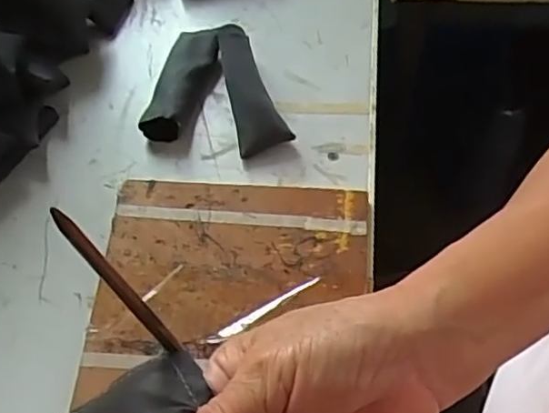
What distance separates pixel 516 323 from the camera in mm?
251

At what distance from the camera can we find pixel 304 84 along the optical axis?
511mm

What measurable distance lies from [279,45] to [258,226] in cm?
17.6

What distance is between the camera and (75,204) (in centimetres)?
47.0

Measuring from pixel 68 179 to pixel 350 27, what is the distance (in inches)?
10.20

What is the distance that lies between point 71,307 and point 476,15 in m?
0.43

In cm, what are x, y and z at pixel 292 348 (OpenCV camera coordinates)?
(0.6, 5.2, 22.7)

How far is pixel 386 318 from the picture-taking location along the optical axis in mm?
231

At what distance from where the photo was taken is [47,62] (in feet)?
1.71

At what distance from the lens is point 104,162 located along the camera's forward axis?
1.607ft

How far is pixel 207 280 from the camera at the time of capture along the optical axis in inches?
16.64

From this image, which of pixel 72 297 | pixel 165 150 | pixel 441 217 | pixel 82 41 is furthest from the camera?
pixel 441 217

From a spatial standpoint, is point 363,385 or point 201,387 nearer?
point 363,385

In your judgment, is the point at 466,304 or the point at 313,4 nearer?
the point at 466,304

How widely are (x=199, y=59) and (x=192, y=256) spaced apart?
0.17 metres

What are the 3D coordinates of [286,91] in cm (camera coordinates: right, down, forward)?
(1.0, -9.0, 51.0)

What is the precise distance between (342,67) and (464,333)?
1.075ft

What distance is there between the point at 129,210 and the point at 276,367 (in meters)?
0.26

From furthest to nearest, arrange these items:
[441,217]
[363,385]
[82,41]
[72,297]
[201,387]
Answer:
[441,217], [82,41], [72,297], [201,387], [363,385]

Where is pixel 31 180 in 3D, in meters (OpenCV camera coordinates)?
(-0.181, -0.019, 0.484)

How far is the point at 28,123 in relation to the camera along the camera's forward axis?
18.98 inches

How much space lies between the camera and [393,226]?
1.01 m

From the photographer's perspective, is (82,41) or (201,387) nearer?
(201,387)
